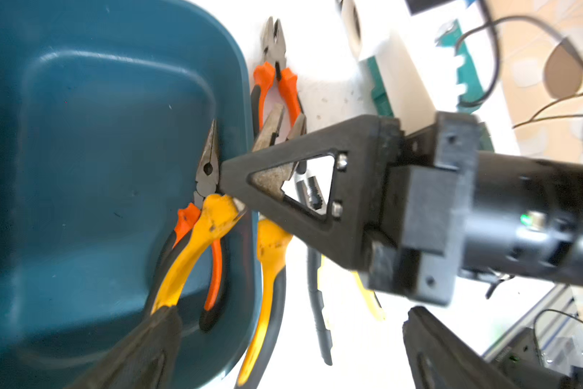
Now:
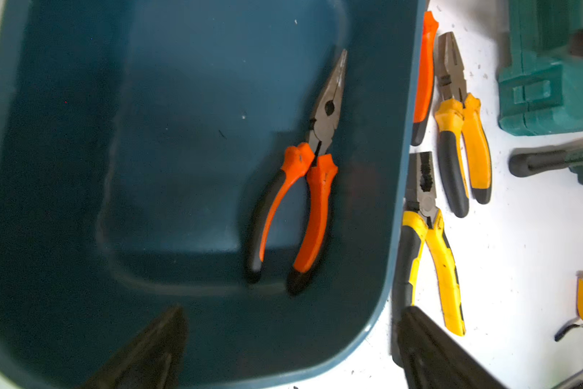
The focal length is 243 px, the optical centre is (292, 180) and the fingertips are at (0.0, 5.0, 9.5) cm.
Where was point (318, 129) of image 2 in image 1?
[200, 188]
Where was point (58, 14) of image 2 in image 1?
out of view
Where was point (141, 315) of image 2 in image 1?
out of view
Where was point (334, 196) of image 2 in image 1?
[228, 240]
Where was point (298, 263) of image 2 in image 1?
[206, 304]
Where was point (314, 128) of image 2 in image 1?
[197, 189]
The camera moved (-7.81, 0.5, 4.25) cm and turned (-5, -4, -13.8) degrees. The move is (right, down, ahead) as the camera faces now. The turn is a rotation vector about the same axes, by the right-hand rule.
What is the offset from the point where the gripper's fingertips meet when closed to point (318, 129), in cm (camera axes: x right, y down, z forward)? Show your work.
In image 1: (200, 188)
Lens distortion: small
Corrected for the turn = (200, 188) rotated by (5, 4, 13.8) degrees = (222, 147)
Disparity in x = 222 - 318 = -96 px
Pixels from centre = 222 - 292 = -70 px
Depth = (focal length * move right - pixels from centre * move ahead) / disparity = (243 * (-7.81) - (-70) * 4.25) / (-96) = (-1897.83 - (-297.5)) / (-96) = -1600.33 / (-96) = 16.7 cm
Right of the camera: about 1.7 cm
Down from the camera: about -3.3 cm
Offset = (right, down, depth) - fingertips = (1.7, -3.3, 16.7) - (0.0, 5.0, 9.5) = (1.7, -8.3, 7.2) cm
Would closing now pinch that exact spot? no
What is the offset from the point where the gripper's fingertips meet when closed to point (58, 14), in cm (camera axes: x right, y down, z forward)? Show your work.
In image 1: out of view, so can't triangulate
Estimated depth: about 8.5 cm
Right of the camera: about -8.2 cm
Down from the camera: about -5.4 cm
Offset = (right, down, depth) - fingertips = (-8.2, -5.4, 8.5) - (0.0, 5.0, 9.5) = (-8.2, -10.4, -1.0) cm
Would closing now pinch that exact spot? no
